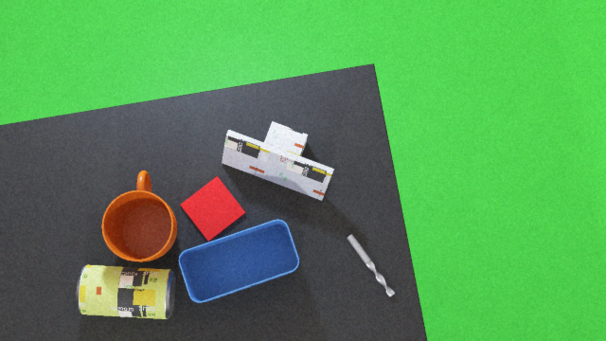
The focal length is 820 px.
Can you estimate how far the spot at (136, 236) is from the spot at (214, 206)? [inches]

4.5

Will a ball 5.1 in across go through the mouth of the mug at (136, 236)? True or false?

false

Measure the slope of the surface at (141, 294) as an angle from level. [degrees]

2

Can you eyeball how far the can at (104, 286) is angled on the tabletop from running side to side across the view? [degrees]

3

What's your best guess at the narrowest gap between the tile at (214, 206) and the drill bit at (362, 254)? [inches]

5.8

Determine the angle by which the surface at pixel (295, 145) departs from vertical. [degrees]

89

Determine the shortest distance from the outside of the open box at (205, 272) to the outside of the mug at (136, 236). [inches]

0.7

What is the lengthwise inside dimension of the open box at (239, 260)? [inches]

5.9

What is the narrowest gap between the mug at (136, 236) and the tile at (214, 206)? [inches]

0.7

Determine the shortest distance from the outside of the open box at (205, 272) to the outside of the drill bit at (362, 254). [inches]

2.9

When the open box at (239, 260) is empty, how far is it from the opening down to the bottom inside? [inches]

2.4

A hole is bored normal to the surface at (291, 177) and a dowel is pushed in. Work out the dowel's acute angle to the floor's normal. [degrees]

64

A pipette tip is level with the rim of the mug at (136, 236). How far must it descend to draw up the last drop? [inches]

3.5

